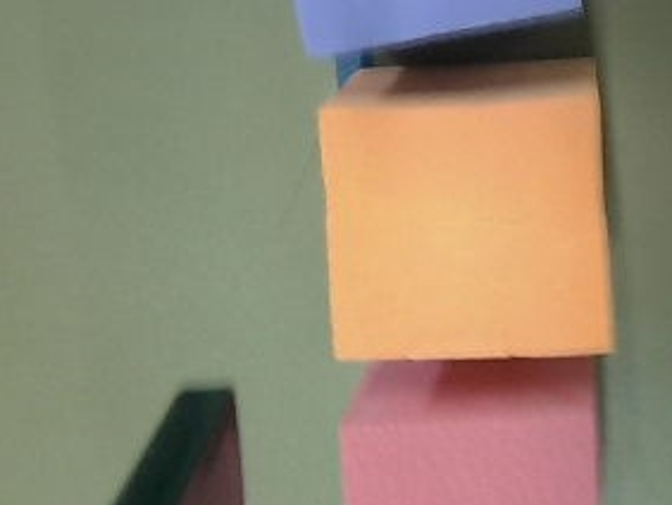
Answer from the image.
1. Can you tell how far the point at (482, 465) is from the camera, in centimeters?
Somewhere near 25.2 cm.
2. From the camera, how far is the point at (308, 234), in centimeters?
30.5 cm or so.
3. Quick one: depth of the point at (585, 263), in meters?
Roughly 0.235 m.
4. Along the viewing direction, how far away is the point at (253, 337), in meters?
Maybe 0.318 m.
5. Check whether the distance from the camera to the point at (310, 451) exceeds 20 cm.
yes
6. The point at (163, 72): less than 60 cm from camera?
yes
